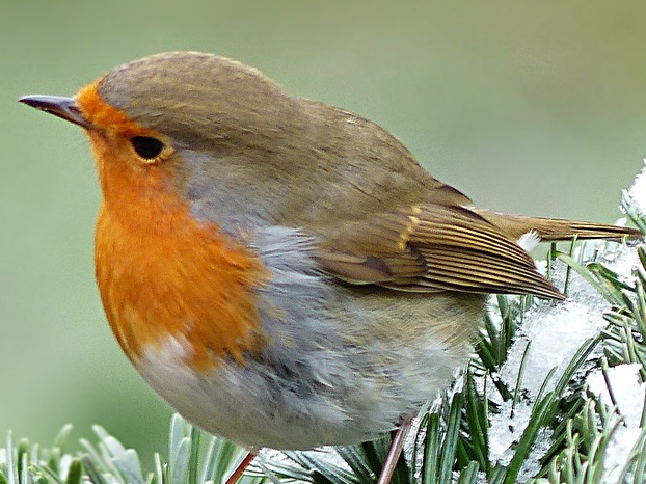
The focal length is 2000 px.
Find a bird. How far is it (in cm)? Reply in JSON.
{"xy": [286, 269], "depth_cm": 39.8}
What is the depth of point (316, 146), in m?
0.429
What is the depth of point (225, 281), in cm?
39.2
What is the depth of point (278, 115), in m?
0.421
